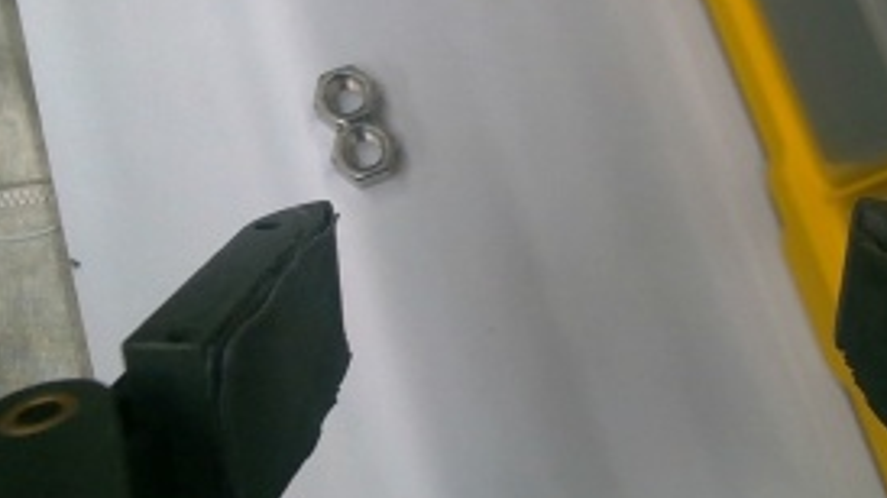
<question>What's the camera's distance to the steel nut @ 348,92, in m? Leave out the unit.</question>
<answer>0.258</answer>
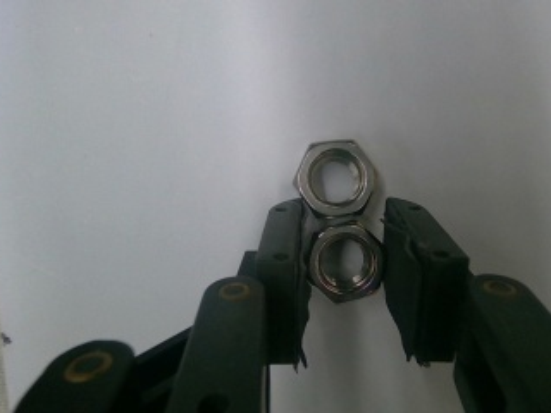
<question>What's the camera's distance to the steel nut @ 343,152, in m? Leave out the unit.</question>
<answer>0.088</answer>
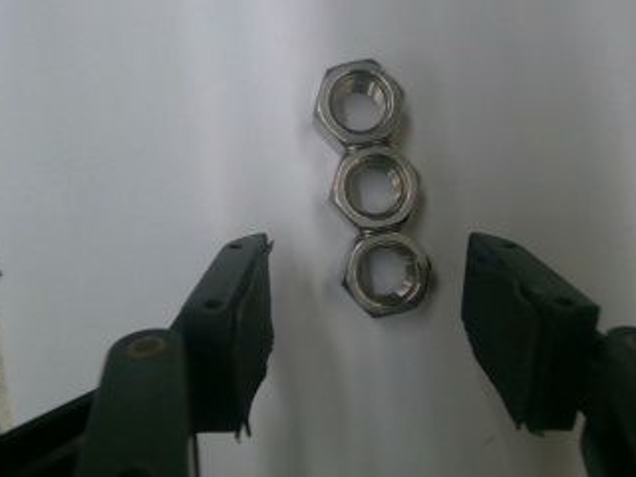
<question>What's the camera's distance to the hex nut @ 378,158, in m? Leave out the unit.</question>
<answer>0.113</answer>
